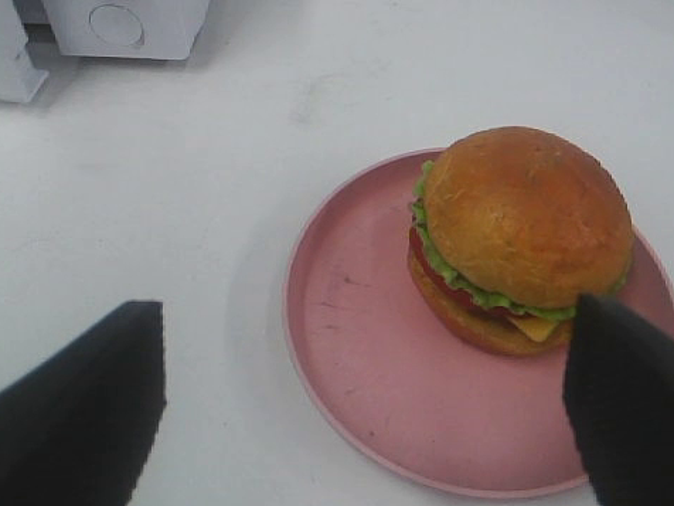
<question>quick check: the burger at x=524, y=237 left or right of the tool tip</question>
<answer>right</answer>
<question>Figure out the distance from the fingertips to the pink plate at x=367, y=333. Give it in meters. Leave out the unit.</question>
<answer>0.272</answer>
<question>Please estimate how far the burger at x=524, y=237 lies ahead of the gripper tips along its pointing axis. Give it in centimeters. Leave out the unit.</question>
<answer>18.3</answer>
